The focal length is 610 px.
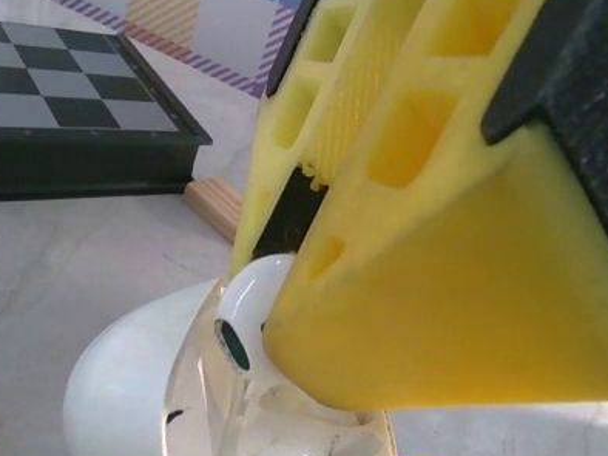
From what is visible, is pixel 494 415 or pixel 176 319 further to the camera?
pixel 494 415

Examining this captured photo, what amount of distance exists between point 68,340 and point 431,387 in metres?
0.27

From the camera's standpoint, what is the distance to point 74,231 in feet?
1.21

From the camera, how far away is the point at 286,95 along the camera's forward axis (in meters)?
0.09

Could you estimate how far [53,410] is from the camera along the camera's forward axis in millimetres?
263

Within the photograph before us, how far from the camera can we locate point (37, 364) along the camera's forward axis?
0.28 meters

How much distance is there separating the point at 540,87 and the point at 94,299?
0.32 meters

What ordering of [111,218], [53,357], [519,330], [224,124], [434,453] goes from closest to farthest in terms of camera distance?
[519,330] → [53,357] → [434,453] → [111,218] → [224,124]

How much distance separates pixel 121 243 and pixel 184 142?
0.283 feet

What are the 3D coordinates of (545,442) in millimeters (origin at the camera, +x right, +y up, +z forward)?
(144, -127, 348)

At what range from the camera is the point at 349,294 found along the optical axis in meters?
0.06

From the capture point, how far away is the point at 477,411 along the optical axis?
13.79 inches

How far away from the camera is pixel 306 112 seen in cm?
9.0

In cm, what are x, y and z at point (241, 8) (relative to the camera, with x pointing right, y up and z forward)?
(-6.9, 24.0, 68.8)

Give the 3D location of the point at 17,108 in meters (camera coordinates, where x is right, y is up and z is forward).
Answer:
(-0.177, 0.073, 0.382)

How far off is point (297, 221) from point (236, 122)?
502 millimetres

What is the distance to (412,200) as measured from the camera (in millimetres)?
52

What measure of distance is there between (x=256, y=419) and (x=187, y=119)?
0.39 m

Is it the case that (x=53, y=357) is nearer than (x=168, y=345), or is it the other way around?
(x=168, y=345)

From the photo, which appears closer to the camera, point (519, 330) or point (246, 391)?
point (519, 330)

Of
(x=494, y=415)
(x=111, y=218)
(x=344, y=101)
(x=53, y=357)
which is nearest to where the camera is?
(x=344, y=101)

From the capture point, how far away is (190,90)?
0.60 m
